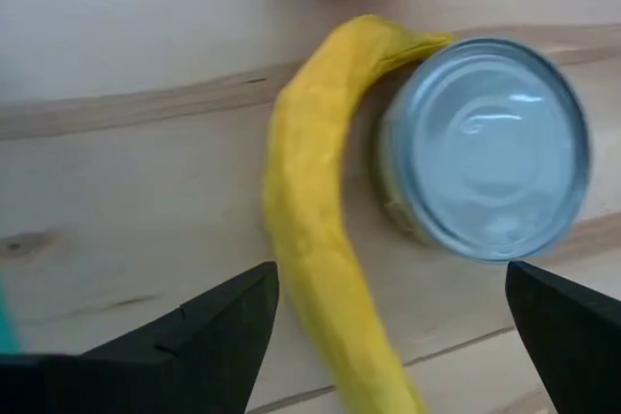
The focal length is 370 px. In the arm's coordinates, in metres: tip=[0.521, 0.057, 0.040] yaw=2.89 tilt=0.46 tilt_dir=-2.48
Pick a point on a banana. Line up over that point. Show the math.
Banana: at (317, 240)
Going straight down, the gripper lands at: (351, 256)
Gap right in the picture ≈ -0.020 m
Gap up in the picture ≈ 0.009 m
Picture right, in the arm's axes = (cos(yaw), sin(yaw)) = (cos(2.89), sin(2.89)) = (-0.969, 0.249)
Picture up, in the arm's axes = (-sin(yaw), cos(yaw)) = (-0.249, -0.969)
Move = gap right × picture right + gap up × picture up = -0.020 × (-0.969, 0.249) + 0.009 × (-0.249, -0.969) = (0.017, -0.014) m
New position = tip + move = (0.521, 0.057) + (0.017, -0.014) = (0.538, 0.043) m
Length of the move = √(0.017² + (-0.014)²) = 0.022 m
Lined up to begin with (within 0.02 m)? 0.022 ≥ 0.02, so no
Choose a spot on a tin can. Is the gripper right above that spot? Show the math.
Tin can: at (484, 145)
Going straight down, the gripper lands at: (351, 256)
Gap right in the picture ≈ 0.046 m
Gap up in the picture ≈ 0.044 m
Picture right, in the arm's axes = (cos(yaw), sin(yaw)) = (cos(2.89), sin(2.89)) = (-0.969, 0.249)
Picture up, in the arm's axes = (-sin(yaw), cos(yaw)) = (-0.249, -0.969)
Move = gap right × picture right + gap up × picture up = 0.046 × (-0.969, 0.249) + 0.044 × (-0.249, -0.969) = (-0.056, -0.031) m
New position = tip + move = (0.521, 0.057) + (-0.056, -0.031) = (0.465, 0.026) m
Length of the move = √((-0.056)² + (-0.031)²) = 0.064 m
Lined up (within 0.02 m)? 0.064 ≥ 0.02, so no
